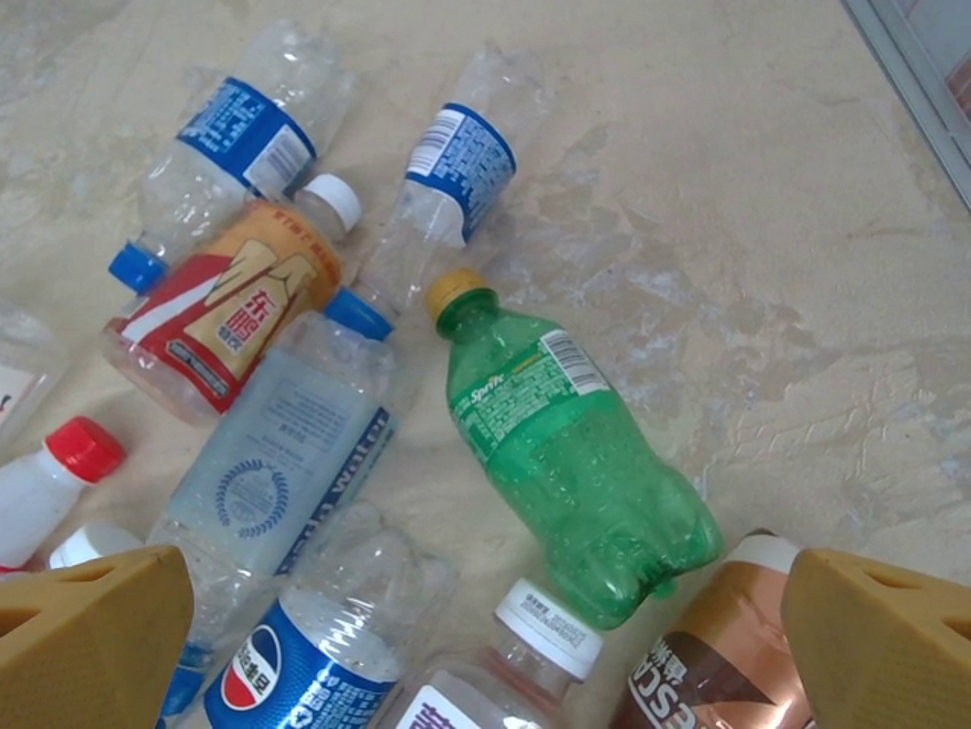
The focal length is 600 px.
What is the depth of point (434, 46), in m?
0.36
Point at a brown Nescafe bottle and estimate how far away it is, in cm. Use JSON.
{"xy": [719, 672], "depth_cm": 18.9}
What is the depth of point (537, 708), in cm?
21.1
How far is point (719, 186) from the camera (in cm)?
30.7
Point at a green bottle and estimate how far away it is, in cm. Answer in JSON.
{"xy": [622, 524], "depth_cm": 19.7}
